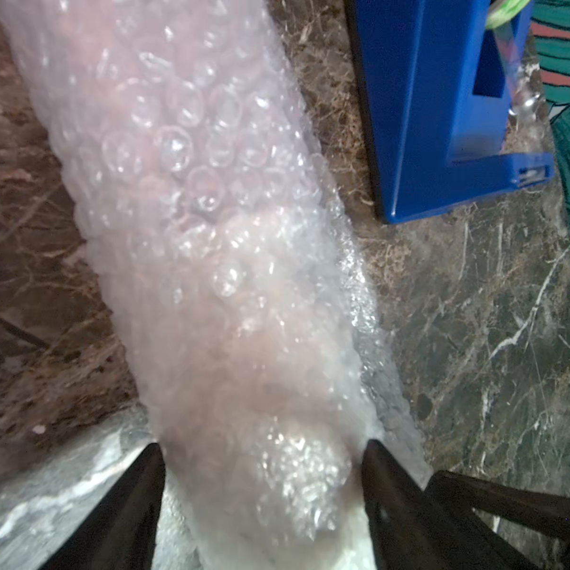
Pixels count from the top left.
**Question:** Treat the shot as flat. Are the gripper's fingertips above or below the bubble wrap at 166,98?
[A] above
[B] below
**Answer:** [B]

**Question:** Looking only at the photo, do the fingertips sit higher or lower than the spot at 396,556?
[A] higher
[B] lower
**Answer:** [A]

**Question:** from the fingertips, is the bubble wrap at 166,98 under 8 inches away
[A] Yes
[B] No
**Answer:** [A]

